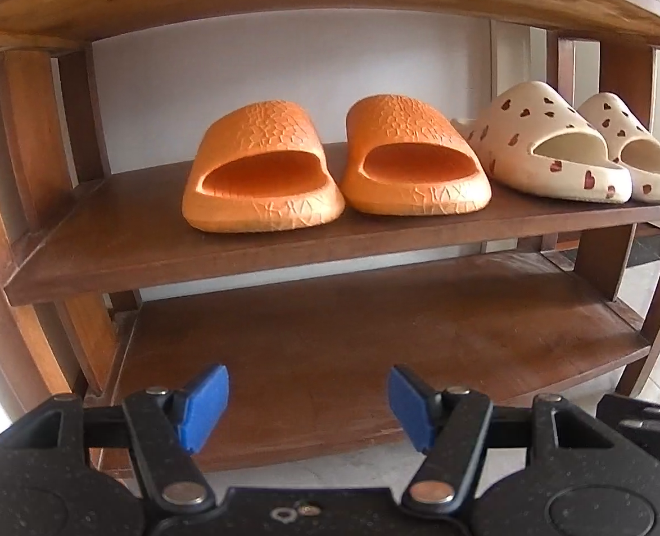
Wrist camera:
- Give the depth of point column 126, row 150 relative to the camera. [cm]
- Approx. 45.9 cm.
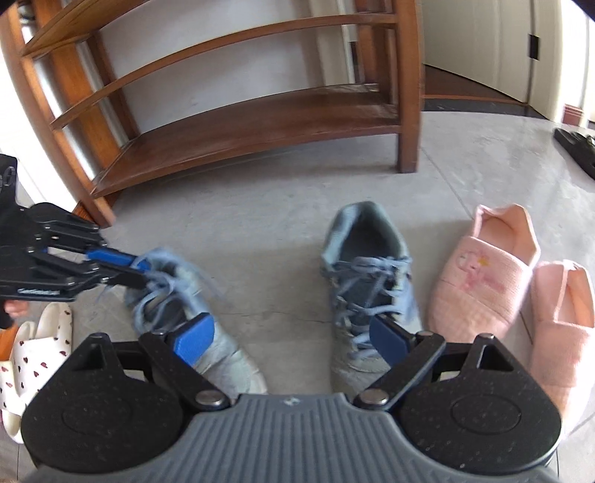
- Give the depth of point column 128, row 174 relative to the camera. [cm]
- Approx. 46.5 cm.
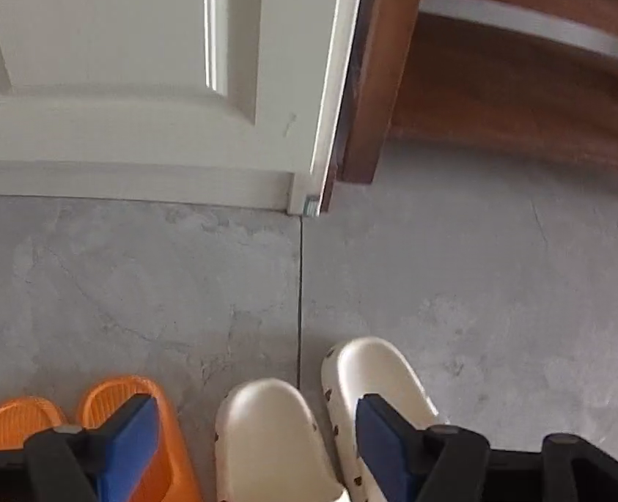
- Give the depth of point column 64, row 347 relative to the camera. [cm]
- Approx. 48.6 cm.
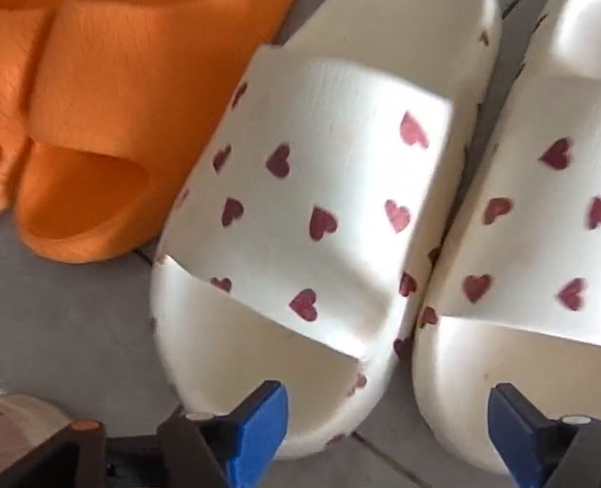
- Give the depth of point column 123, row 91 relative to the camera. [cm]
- Approx. 24.3 cm.
